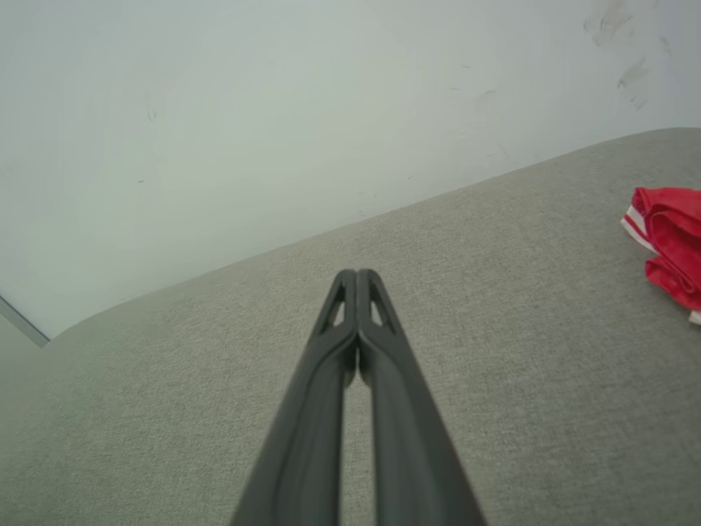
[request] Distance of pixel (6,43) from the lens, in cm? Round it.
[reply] 60cm
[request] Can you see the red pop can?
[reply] no
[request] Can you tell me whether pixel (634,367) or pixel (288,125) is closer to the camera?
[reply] pixel (634,367)
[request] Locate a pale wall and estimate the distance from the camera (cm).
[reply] (253,109), 61cm
